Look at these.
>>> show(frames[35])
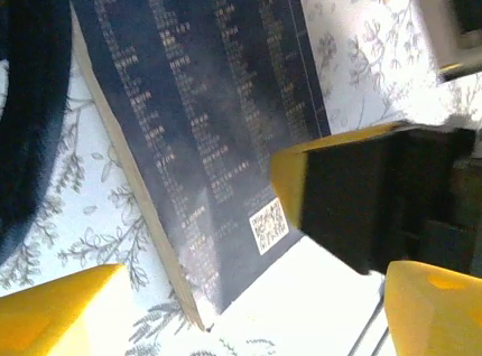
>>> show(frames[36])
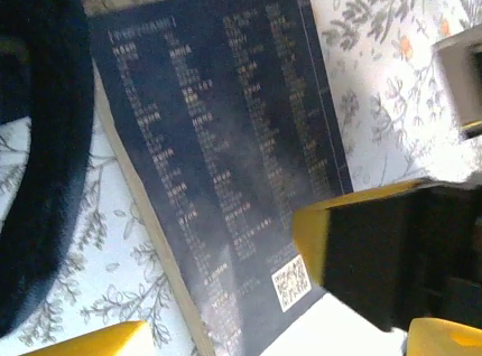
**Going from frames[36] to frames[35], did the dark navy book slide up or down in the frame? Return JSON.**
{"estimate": "up"}

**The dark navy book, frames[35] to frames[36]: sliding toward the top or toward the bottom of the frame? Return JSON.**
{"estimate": "toward the bottom"}

